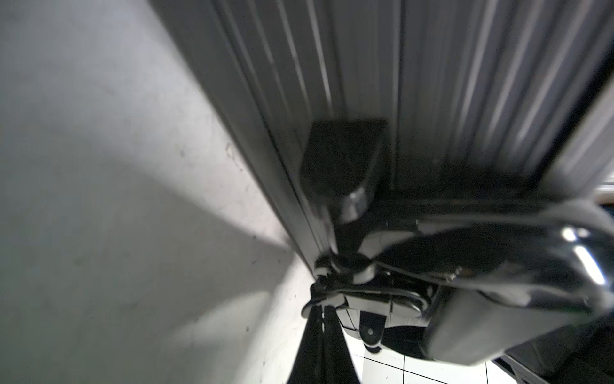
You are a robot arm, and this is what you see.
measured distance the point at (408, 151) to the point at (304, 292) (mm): 121
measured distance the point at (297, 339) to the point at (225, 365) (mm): 27
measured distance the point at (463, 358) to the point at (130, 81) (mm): 135
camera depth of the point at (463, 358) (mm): 88
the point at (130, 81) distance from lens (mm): 38
